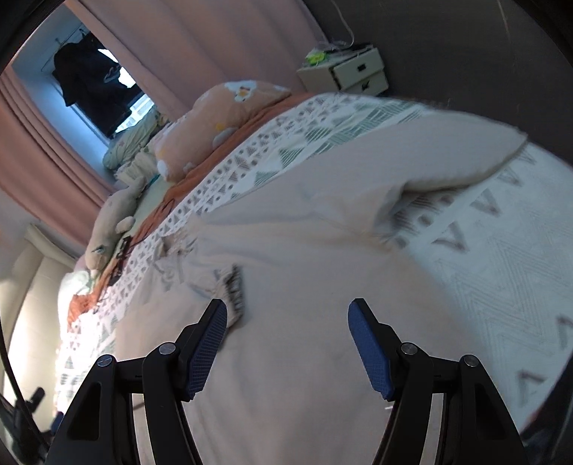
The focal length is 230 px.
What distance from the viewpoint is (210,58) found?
1.08 m

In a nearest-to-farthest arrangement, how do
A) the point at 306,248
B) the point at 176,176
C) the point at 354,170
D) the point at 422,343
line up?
the point at 422,343 → the point at 306,248 → the point at 354,170 → the point at 176,176

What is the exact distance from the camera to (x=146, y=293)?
512mm

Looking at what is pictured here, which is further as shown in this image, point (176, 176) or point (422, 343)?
point (176, 176)

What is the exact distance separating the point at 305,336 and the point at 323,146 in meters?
0.40

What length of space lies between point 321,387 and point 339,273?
0.14 metres

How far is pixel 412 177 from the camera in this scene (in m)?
0.25

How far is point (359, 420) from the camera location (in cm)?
16.3

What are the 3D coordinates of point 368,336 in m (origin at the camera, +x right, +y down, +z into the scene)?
(0.033, 0.041, 0.081)

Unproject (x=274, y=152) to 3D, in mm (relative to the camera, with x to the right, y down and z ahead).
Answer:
(-31, -208, 576)

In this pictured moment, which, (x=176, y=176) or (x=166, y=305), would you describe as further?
(x=176, y=176)

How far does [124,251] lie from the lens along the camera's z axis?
0.84 metres

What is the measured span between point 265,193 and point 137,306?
1.506 ft

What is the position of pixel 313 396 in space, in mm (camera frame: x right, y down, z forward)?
(29, 177, 202)

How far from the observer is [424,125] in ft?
1.21

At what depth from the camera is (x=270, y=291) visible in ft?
1.06

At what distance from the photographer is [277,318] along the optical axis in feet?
0.95

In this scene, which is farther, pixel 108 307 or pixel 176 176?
pixel 176 176

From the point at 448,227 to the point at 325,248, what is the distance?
171mm

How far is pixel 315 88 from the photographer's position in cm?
129.7

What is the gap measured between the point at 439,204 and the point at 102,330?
994mm

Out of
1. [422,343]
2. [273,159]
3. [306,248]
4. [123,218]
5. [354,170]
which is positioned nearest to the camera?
[422,343]

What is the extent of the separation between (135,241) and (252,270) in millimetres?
748
